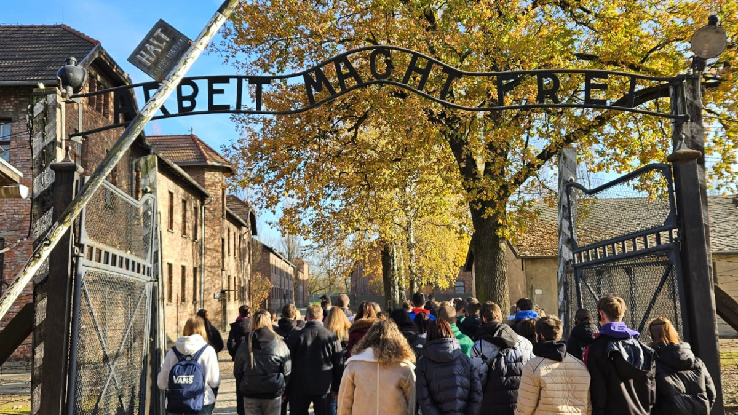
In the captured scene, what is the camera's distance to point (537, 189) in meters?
20.3

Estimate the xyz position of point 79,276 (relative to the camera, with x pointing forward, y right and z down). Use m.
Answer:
(6.13, -2.68, 0.64)

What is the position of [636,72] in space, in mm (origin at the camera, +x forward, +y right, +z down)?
(15445, 6235, -3143)

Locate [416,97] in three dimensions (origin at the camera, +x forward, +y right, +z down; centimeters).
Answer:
(1591, 113, -265)

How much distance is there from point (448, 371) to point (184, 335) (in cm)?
339

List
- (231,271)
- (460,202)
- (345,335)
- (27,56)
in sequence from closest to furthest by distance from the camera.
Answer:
(345,335) → (460,202) → (27,56) → (231,271)

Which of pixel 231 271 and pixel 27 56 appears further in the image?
pixel 231 271

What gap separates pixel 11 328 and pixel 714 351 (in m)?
6.78

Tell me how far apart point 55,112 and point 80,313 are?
2.06 metres

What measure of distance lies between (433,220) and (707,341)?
3277cm

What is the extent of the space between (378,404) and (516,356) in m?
1.57

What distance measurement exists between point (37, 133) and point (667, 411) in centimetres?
661

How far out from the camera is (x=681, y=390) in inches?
233

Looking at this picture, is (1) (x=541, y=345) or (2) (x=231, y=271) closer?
(1) (x=541, y=345)

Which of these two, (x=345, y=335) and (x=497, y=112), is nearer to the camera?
(x=345, y=335)

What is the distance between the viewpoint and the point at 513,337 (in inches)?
253

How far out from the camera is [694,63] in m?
7.22

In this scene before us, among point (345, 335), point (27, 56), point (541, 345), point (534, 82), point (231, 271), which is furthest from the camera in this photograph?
point (231, 271)

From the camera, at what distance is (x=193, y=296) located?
36.0 metres

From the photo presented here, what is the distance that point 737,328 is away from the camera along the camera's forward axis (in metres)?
7.70

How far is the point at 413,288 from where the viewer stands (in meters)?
38.5

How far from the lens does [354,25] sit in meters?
17.4

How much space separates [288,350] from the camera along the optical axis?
322 inches
